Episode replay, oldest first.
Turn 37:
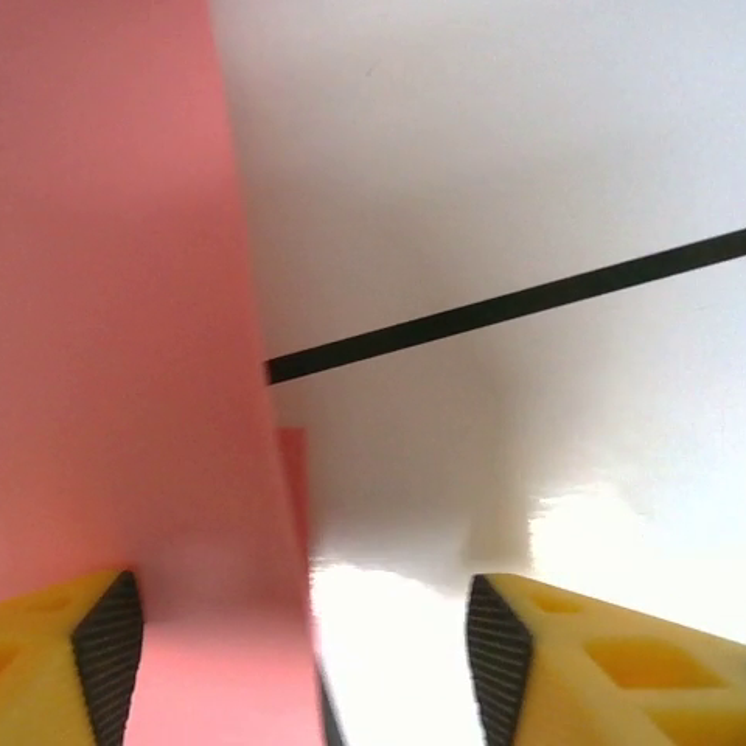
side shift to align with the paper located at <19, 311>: 1.8 inches to the left
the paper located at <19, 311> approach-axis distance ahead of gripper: 0.9 inches
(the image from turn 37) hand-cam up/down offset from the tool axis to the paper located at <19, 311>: 1.5 inches up
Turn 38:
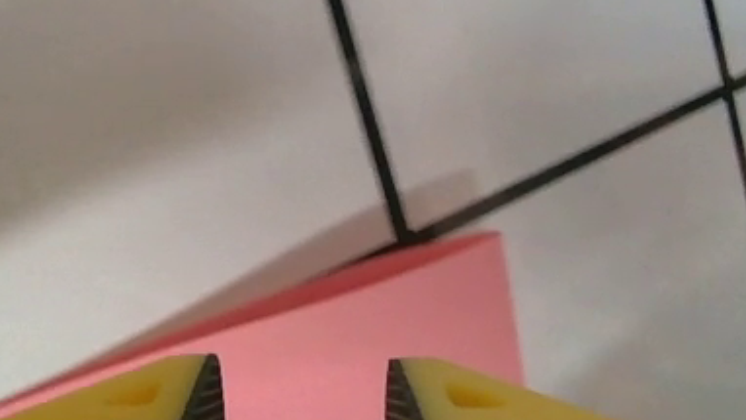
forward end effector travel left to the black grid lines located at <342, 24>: 2.7 inches
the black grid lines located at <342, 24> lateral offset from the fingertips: 0.3 inches to the right
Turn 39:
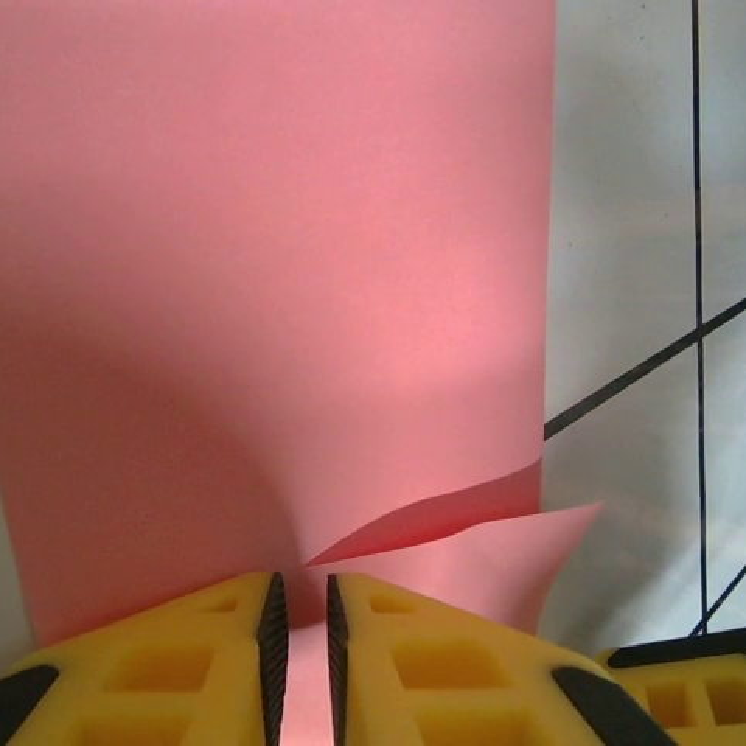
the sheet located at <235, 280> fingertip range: 1.9 inches
